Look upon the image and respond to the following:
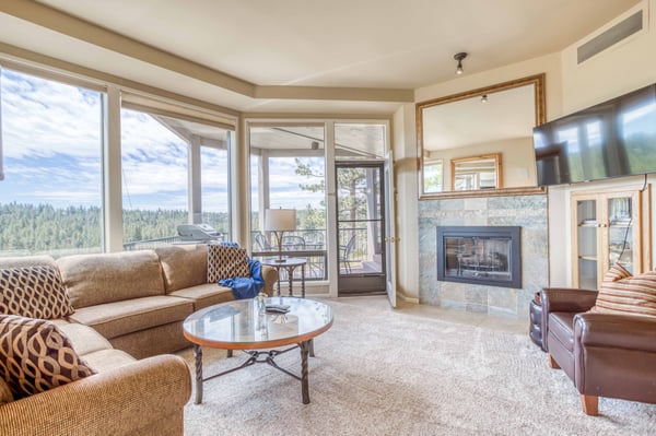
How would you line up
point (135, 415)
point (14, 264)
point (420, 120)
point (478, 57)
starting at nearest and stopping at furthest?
point (135, 415)
point (14, 264)
point (478, 57)
point (420, 120)

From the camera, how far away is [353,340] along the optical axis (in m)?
3.03

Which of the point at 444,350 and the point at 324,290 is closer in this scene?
the point at 444,350

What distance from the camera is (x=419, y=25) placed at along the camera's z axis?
2.84m

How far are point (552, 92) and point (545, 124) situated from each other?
0.42 m

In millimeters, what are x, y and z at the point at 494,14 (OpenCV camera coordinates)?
(1378, -1681, 2699)

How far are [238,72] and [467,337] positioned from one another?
3.69m

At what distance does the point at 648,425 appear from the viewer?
5.82 ft

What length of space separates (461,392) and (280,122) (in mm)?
3855

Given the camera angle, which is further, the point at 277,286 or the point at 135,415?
the point at 277,286

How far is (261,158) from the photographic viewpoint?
471 cm

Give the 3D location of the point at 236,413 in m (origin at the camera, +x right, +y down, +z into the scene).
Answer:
(-0.54, 1.17, 1.95)

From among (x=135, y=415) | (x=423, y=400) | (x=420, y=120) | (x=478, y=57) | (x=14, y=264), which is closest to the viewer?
(x=135, y=415)

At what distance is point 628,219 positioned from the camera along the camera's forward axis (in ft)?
8.80

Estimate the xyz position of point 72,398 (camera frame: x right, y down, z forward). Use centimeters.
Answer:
(-83, 59, 106)

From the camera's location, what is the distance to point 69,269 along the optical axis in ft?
8.98

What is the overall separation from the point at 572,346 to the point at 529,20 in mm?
2601

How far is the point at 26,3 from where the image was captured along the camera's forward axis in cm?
240

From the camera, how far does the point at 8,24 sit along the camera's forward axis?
8.02ft

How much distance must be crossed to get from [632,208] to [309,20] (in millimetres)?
3042

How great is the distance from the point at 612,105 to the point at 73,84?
466cm

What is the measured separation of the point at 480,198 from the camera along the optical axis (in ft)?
12.7

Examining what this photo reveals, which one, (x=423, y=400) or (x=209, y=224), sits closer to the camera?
(x=423, y=400)
